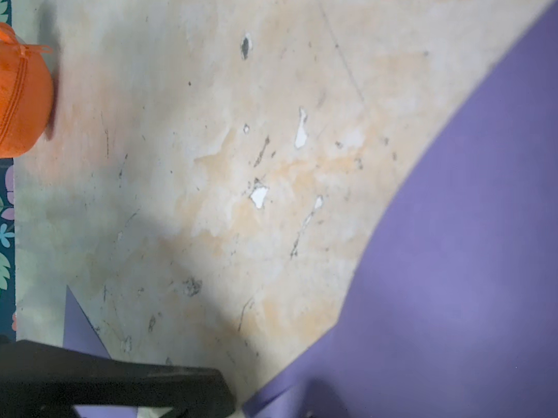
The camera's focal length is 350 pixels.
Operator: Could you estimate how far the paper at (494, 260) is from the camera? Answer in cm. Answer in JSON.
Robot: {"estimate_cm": 6.1}
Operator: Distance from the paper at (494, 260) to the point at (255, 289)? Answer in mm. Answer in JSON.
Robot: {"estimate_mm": 64}
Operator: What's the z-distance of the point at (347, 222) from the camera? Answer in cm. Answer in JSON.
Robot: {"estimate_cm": 8.2}
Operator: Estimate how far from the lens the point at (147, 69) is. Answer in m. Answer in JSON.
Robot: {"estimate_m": 0.158}
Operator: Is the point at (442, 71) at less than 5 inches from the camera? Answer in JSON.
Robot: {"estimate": true}
